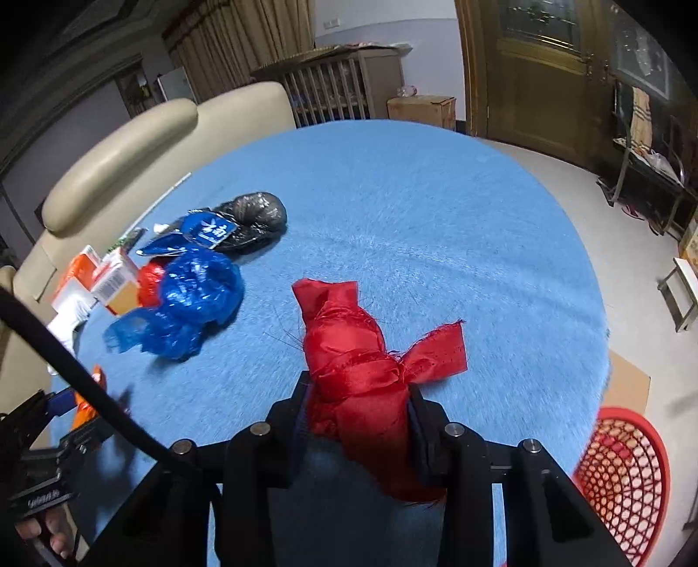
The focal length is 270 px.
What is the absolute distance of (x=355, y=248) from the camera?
238mm

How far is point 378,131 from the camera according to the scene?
1.475 ft

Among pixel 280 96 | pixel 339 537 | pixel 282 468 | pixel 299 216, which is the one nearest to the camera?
pixel 282 468

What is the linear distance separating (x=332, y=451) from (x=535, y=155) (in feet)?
8.066

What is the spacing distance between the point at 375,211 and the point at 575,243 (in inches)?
8.56

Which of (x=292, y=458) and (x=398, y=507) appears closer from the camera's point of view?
(x=292, y=458)

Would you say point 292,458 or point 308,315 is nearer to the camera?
point 292,458

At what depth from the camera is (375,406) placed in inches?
3.68

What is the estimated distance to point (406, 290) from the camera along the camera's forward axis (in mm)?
199

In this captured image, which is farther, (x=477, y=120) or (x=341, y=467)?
(x=477, y=120)

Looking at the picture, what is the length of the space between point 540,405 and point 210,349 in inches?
9.68

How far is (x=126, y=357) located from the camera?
21.4cm

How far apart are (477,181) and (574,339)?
0.226 m

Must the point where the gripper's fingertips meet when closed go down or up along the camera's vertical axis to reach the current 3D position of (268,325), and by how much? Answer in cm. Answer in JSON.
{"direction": "up", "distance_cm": 2.2}

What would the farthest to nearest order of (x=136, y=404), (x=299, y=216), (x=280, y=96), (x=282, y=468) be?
(x=280, y=96) > (x=299, y=216) > (x=136, y=404) > (x=282, y=468)

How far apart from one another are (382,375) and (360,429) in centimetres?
2.3

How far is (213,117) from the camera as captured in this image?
1.836 feet

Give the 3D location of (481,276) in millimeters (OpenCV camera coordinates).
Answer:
(101, -24, 194)

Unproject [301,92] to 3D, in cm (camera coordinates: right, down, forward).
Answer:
(-41.7, -173.4, 161.6)

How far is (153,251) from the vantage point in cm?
19.9

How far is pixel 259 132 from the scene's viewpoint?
27.58 inches

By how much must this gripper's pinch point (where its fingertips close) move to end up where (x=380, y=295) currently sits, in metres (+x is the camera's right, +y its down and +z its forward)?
(0.020, -0.046, 0.071)

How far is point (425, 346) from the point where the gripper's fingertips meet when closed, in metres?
0.040

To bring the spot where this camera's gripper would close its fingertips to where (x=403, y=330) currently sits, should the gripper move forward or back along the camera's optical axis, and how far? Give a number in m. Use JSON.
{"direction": "forward", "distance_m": 0.050}

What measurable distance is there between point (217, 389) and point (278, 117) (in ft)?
3.004

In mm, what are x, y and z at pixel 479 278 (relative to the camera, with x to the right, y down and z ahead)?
(99, -23, 193)

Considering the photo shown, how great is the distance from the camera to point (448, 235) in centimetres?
22.8
